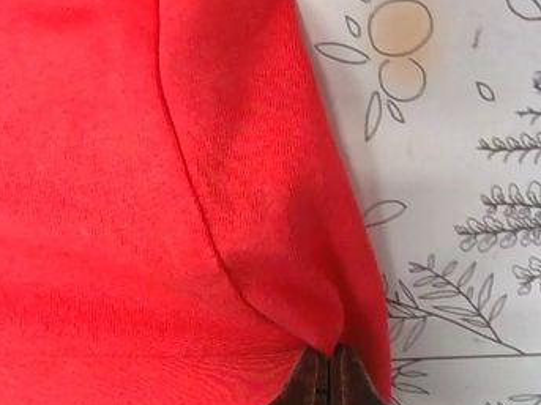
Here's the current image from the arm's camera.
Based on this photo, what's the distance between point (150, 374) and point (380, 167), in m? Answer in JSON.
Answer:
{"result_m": 0.079}
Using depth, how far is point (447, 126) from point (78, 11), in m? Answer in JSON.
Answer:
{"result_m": 0.081}
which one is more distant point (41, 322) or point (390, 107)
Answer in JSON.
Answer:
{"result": "point (41, 322)"}
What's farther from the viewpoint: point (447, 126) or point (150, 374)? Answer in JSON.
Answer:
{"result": "point (150, 374)"}
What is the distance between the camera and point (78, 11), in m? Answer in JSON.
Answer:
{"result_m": 0.140}
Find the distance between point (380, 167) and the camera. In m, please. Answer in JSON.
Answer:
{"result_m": 0.135}
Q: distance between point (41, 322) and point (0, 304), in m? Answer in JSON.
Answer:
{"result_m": 0.011}
